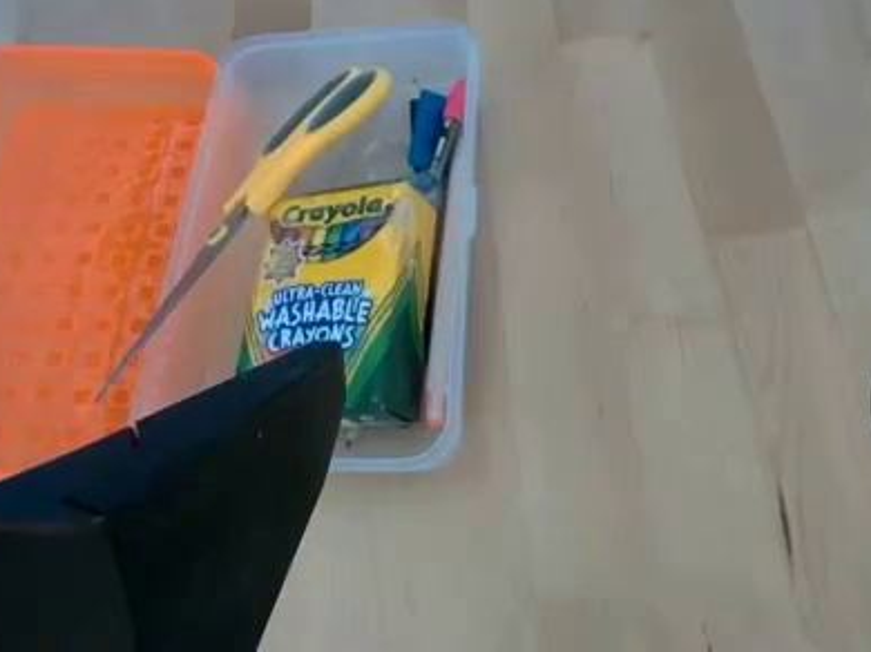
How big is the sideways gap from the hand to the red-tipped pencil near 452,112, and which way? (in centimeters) Left by 5.6 cm
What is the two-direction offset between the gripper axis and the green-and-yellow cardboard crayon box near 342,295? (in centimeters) Left by 9.2 cm, down by 5.8 cm
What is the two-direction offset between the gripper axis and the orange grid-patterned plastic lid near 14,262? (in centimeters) Left by 27.5 cm, down by 6.8 cm
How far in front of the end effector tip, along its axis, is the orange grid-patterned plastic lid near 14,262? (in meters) Approx. 0.236 m
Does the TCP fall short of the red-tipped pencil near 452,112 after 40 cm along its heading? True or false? False
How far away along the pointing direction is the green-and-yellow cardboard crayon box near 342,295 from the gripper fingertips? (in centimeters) Approx. 17.1 cm
